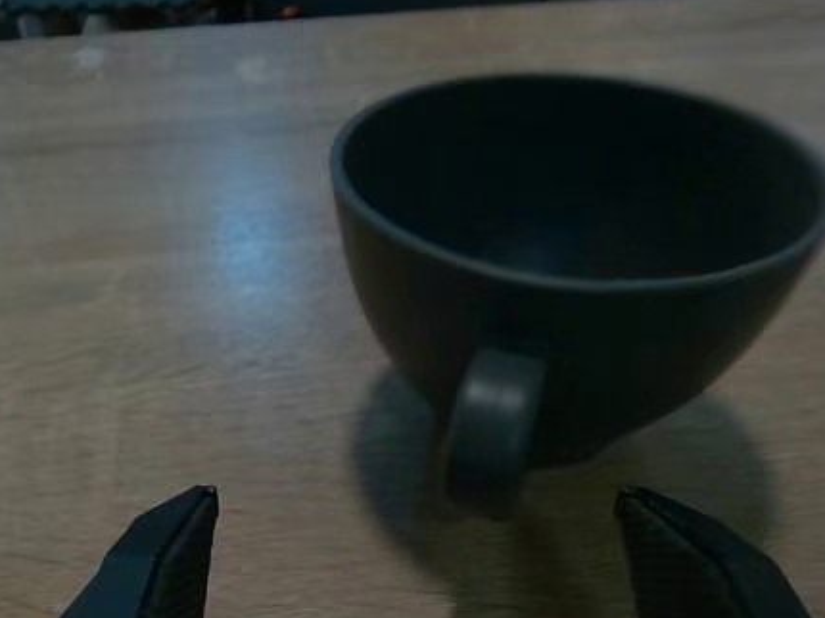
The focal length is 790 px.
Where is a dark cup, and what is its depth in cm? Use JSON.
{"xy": [553, 308], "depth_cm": 11.7}
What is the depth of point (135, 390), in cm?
19.6
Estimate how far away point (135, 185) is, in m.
0.282
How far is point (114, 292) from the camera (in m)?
0.229
